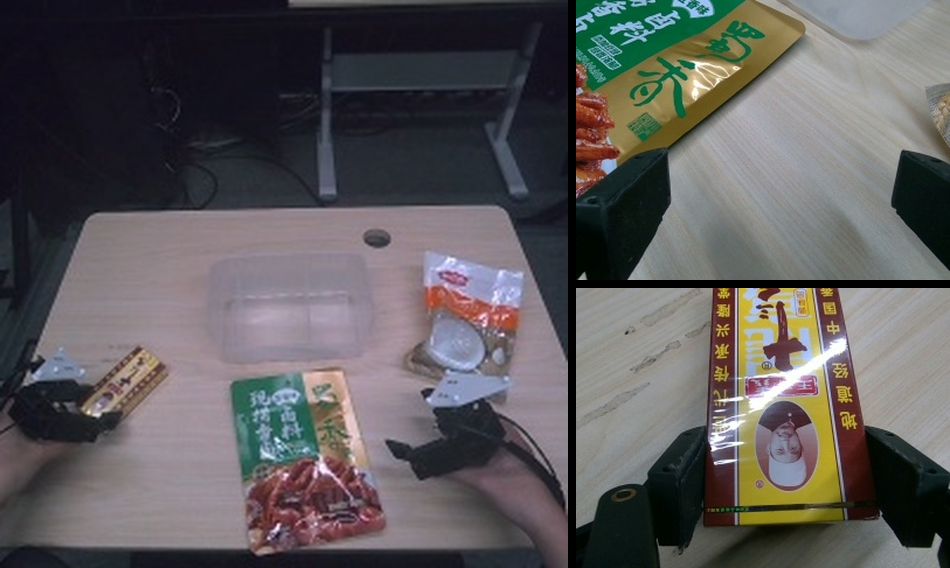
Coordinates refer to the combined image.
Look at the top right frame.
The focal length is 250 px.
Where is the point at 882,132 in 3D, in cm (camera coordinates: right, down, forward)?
(6.7, -0.4, 14.5)

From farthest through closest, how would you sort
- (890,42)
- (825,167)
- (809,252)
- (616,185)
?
(890,42) → (825,167) → (809,252) → (616,185)

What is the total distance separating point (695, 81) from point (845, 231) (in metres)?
0.116

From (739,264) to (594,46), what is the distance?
0.518 feet

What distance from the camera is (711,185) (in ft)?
0.416

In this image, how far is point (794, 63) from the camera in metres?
0.173

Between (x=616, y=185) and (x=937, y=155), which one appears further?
(x=937, y=155)

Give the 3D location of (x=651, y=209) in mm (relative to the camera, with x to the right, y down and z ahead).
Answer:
(-34, 21, 75)

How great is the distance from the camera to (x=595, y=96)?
0.452 feet

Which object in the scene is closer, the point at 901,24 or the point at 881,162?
the point at 881,162

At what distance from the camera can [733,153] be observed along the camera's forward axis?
136mm

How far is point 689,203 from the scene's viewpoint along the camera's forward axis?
12.2 centimetres

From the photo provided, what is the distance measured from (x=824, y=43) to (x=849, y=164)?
0.096 meters

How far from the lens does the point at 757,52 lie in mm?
169

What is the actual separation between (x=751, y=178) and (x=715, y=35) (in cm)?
10.6

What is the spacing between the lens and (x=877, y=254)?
0.365 ft

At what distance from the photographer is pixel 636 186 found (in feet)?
0.218
